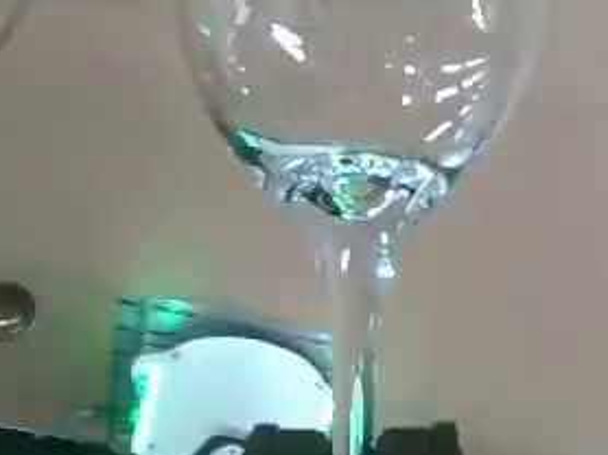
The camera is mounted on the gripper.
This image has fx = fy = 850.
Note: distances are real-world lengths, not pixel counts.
Question: Please determine how far apart pixel [582, 47] and pixel [73, 64] are. A rough figure will do. Spell it out.
Answer: thirty-one centimetres

Question: What's the depth to pixel [73, 64]? A rough figure will do. Spell it out.
Answer: fifty-three centimetres

Question: Determine the additional camera distance of pixel [416, 405] over pixel [90, 191]. A rough figure will do. Spell it out.
Answer: seventeen centimetres

Question: Tell me the distance from the viewpoint to pixel [272, 405]. A rough figure will do. Spell it out.
Answer: sixty-eight centimetres

Question: Looking at this photo, what's the depth of pixel [582, 47]? A rough figure will do. Spell it out.
Answer: forty-seven centimetres

